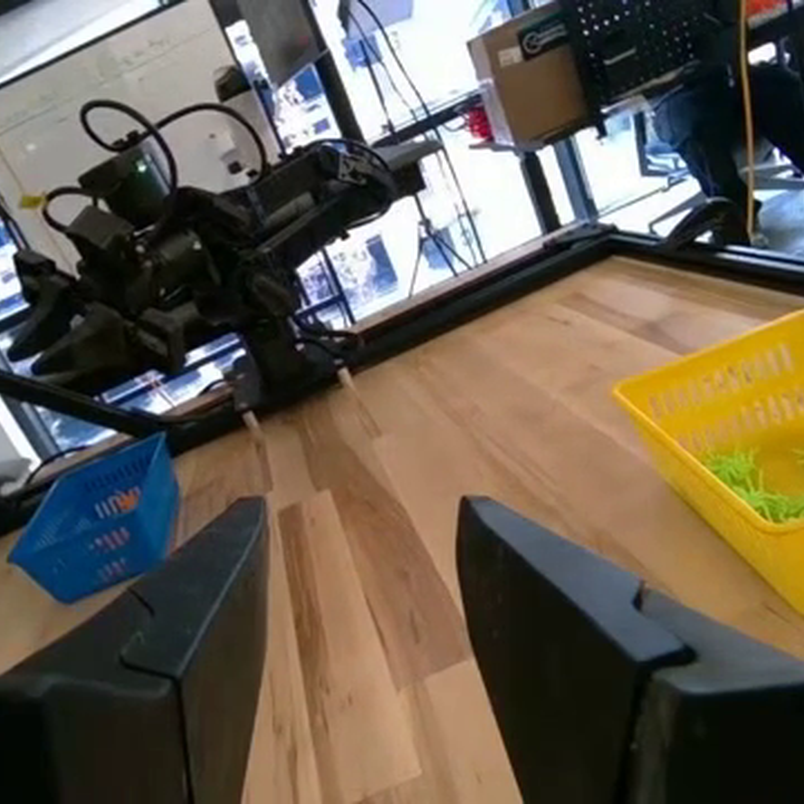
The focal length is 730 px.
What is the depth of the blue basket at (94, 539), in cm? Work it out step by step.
Real size ≈ 14.3 cm
Edge pixels: (13, 562), (177, 491)
Size in pixels = √((177 − 13)² + (562 − 491)²) = 179 px
Distance from the camera = focal length × real size ÷ size in pixels = 730 × 14.3 ÷ 179 = 58.3 cm
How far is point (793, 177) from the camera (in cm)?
290.8
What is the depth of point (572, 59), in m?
2.265
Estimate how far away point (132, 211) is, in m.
0.655
